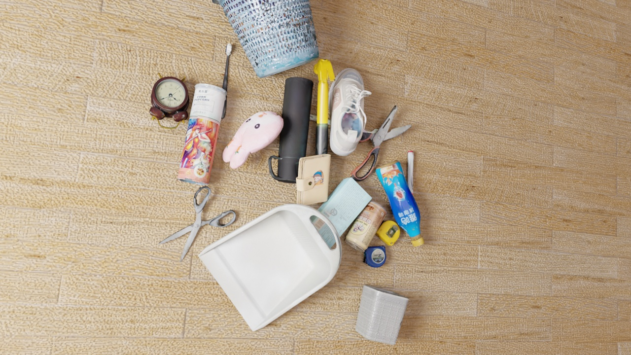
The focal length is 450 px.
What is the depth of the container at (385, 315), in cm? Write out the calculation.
Edge pixels: (386, 290), (371, 341)
Physical span across the line of sight ≈ 12.6 cm
Apparent span = √((386 - 371)² + (341 - 290)²) = 53 px
Distance from the camera = focal length · physical span / apparent span = 450 · 12.6 / 53 = 107.0 cm
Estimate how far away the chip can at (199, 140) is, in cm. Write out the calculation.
Edge pixels: (211, 84), (192, 182)
Physical span across the line of sight ≈ 22.1 cm
Apparent span = √((211 - 192)² + (182 - 84)²) = 100 px
Distance from the camera = focal length · physical span / apparent span = 450 · 22.1 / 100 = 99.5 cm
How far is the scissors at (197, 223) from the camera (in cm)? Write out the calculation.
Edge pixels: (210, 188), (159, 243)
Physical span across the line of sight ≈ 16.5 cm
Apparent span = √((210 - 159)² + (243 - 188)²) = 75 px
Distance from the camera = focal length · physical span / apparent span = 450 · 16.5 / 75 = 99.0 cm
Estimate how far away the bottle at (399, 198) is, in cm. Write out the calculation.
Edge pixels: (387, 165), (419, 245)
Physical span across the line of sight ≈ 21.8 cm
Apparent span = √((419 - 387)² + (245 - 165)²) = 86 px
Distance from the camera = focal length · physical span / apparent span = 450 · 21.8 / 86 = 114.1 cm
